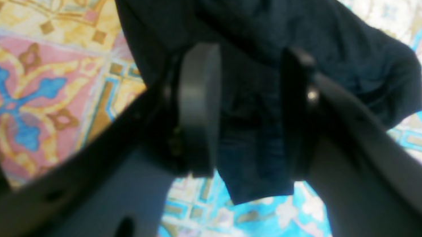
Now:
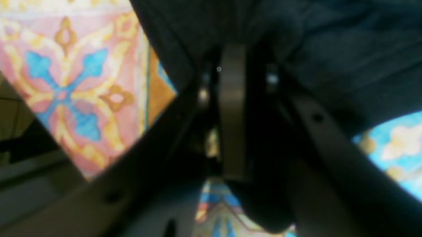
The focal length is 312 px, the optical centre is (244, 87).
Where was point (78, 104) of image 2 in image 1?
[25, 116]
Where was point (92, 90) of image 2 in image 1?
[42, 108]
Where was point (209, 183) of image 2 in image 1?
hidden
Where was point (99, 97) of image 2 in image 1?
[47, 115]
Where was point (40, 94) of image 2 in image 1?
out of view
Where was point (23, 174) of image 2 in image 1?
out of view
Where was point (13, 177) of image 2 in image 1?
out of view
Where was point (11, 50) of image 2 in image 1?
out of view
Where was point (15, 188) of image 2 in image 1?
out of view
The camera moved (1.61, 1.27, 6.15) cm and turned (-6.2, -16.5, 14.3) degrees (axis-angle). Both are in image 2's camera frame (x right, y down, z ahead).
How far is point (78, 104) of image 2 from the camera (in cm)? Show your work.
In image 1: (25, 116)
Lens distortion: small
With the camera's turn undone = (25, 116) rotated by (6.2, 16.5, -14.3) degrees = (148, 116)
Disparity in x = 148 - 78 = 70 px
Pixels from centre = 148 - 244 = -96 px
Depth = (focal length * move right - pixels from centre * move ahead) / disparity = (312 * 1.61 - (-96) * 6.15) / 70 = (502.32 - (-590.4)) / 70 = 1092.72 / 70 = 15.6 cm
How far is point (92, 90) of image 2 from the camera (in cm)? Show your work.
In image 1: (42, 108)
Lens distortion: small
With the camera's turn undone = (42, 108) rotated by (6.2, 16.5, -14.3) degrees = (158, 106)
Disparity in x = 158 - 92 = 66 px
Pixels from centre = 158 - 244 = -86 px
Depth = (focal length * move right - pixels from centre * move ahead) / disparity = (312 * 1.61 - (-86) * 6.15) / 66 = (502.32 - (-528.9)) / 66 = 1031.22 / 66 = 15.6 cm
